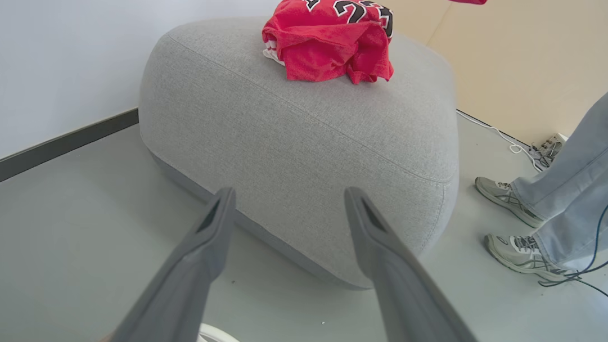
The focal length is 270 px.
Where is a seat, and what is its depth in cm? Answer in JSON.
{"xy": [301, 131], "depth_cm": 36.3}
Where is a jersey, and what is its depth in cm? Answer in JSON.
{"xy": [329, 41], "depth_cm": 34.3}
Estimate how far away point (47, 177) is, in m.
0.518
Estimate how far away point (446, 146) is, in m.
0.389
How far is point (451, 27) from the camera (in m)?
1.521
